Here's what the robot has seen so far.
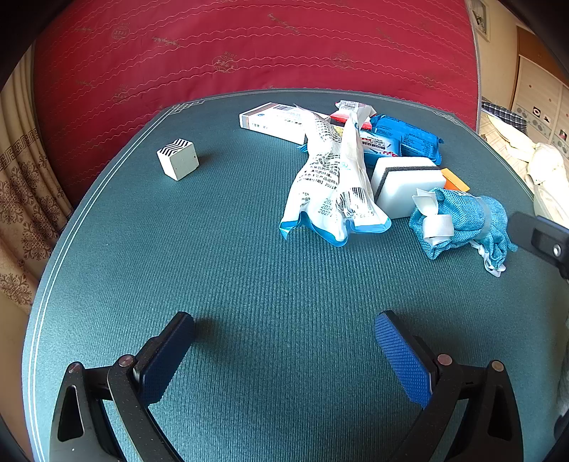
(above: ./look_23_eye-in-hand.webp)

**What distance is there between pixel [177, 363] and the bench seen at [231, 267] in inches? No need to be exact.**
about 3in

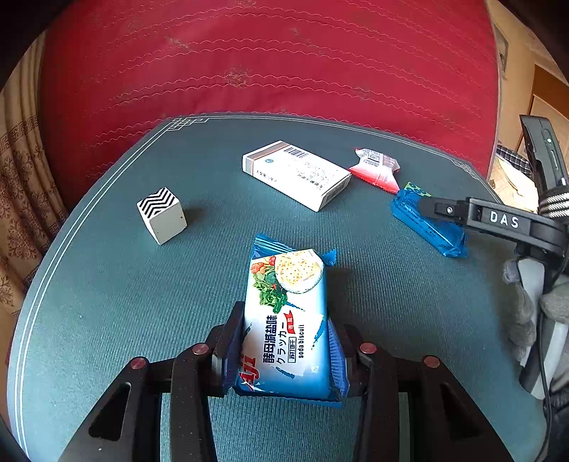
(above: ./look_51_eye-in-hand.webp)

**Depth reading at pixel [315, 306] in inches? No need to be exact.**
about 4in

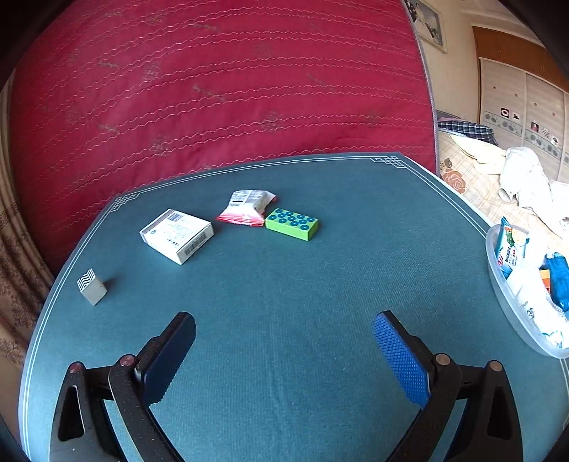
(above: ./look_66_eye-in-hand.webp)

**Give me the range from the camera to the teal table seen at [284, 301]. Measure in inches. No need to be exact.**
about 8in

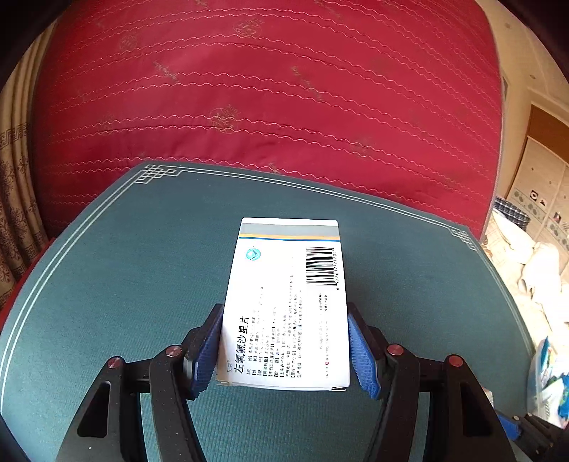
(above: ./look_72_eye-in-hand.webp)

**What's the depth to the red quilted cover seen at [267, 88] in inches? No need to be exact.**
about 15in

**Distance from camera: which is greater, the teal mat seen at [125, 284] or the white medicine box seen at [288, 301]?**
the teal mat

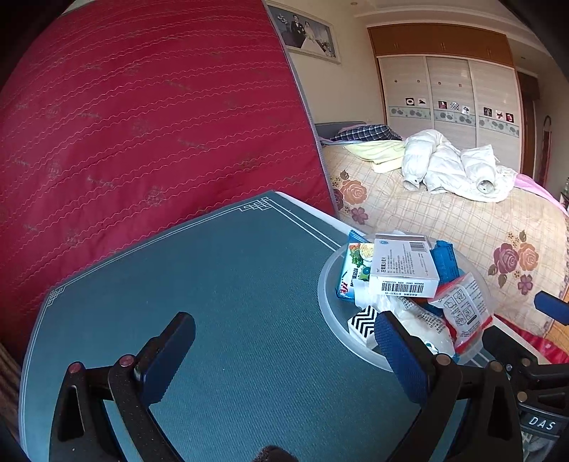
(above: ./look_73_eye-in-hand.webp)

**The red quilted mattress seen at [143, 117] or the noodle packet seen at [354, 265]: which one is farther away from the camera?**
the red quilted mattress

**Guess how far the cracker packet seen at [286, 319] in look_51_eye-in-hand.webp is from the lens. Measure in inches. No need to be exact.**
about 4in

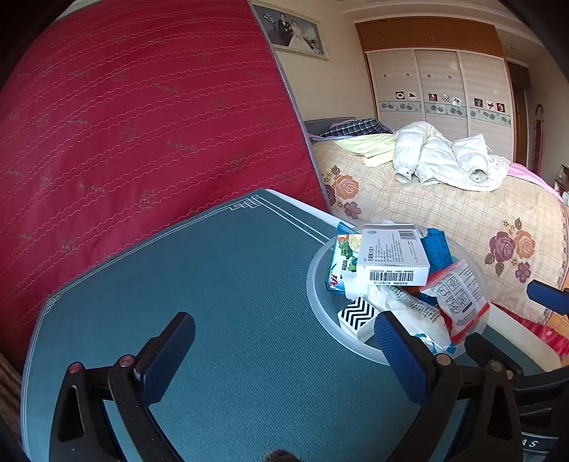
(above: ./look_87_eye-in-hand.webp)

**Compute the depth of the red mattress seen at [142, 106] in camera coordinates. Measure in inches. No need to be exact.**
about 18in

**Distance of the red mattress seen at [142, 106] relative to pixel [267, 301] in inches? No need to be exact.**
about 28in

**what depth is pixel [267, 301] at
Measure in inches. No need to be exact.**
about 11in

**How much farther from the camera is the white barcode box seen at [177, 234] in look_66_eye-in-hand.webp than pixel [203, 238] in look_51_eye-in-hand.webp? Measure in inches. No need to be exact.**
3in

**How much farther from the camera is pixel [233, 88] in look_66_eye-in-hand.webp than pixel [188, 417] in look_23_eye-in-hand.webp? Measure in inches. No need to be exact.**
15in

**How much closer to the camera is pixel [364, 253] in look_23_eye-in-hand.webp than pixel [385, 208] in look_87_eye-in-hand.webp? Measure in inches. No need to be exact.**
30in

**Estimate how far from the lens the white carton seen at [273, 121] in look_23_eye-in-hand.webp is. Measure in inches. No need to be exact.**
about 9in

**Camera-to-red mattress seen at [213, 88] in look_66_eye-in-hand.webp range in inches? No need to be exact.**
about 18in

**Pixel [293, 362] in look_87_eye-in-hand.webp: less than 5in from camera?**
no

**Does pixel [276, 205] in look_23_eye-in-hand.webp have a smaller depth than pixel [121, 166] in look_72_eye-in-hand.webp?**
yes

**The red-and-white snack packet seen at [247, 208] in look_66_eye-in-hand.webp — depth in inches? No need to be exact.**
about 11in

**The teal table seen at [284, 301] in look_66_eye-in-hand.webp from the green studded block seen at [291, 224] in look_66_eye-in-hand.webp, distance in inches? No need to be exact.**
about 4in

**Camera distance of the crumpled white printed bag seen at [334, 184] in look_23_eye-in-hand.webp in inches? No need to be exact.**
about 5in

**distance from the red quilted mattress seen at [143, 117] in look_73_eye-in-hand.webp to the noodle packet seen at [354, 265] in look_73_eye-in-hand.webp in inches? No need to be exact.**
about 28in

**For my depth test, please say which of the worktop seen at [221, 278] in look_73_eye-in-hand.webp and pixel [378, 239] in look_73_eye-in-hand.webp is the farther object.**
the worktop seen at [221, 278] in look_73_eye-in-hand.webp

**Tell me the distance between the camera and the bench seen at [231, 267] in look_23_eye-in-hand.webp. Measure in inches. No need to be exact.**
about 5in

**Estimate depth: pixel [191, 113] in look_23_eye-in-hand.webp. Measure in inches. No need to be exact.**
about 13in

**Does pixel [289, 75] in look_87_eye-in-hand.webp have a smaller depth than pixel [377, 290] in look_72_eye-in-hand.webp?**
no

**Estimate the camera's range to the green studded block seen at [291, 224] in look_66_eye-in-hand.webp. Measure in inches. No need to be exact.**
about 10in

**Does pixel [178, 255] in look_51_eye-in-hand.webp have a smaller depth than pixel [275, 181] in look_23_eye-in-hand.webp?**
yes

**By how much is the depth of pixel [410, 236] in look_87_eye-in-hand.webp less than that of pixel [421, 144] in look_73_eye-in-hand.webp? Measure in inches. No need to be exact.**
24in

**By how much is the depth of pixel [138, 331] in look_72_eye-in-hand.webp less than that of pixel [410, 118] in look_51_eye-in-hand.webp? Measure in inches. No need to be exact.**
13in

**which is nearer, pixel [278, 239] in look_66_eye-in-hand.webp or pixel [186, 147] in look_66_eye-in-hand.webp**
pixel [278, 239] in look_66_eye-in-hand.webp

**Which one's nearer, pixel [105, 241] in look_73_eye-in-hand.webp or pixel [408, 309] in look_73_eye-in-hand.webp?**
pixel [408, 309] in look_73_eye-in-hand.webp

